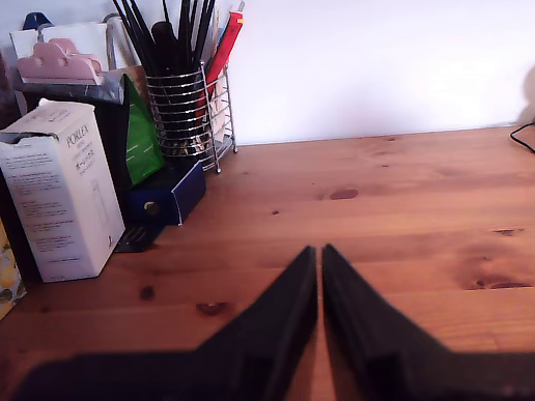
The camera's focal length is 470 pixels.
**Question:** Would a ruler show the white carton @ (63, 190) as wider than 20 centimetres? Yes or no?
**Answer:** No.

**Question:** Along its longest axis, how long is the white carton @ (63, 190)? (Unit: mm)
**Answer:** The real-world length of the white carton @ (63, 190) comes to approximately 178 millimetres.

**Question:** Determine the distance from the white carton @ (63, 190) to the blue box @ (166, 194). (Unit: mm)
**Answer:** The blue box @ (166, 194) lies at a distance from the white carton @ (63, 190) of about 133 millimetres.

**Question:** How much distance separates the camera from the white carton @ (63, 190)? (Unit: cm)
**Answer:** The z-distance from the camera to the white carton @ (63, 190) is 44.1 centimetres.

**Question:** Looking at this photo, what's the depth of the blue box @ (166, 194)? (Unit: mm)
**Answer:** From the lens, the blue box @ (166, 194) is about 560 millimetres away.

